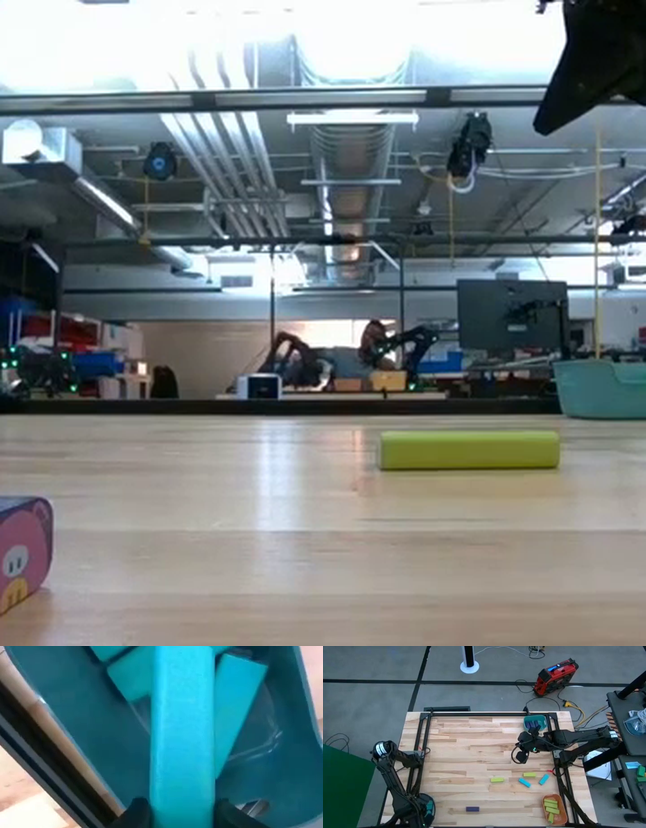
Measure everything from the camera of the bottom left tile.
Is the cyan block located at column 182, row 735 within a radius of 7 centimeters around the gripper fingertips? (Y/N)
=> Y.
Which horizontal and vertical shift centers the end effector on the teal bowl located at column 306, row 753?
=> Right by 6.8 centimeters, up by 1.2 centimeters.
